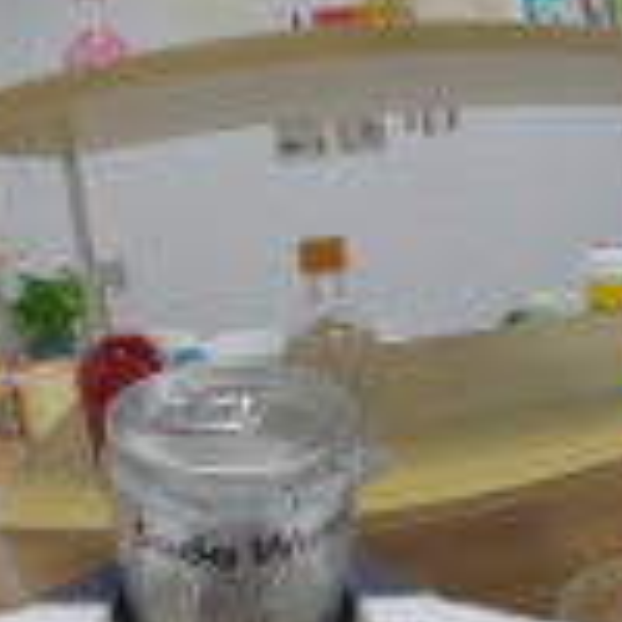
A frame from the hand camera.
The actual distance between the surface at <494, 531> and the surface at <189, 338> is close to 41.0 cm.
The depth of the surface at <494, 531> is 39.4 cm.
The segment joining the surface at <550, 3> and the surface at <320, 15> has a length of 177.5 cm.
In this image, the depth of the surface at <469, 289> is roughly 209.8 cm.
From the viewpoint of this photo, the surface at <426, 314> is 210.9 cm away.
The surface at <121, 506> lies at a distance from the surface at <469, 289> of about 211.9 cm.
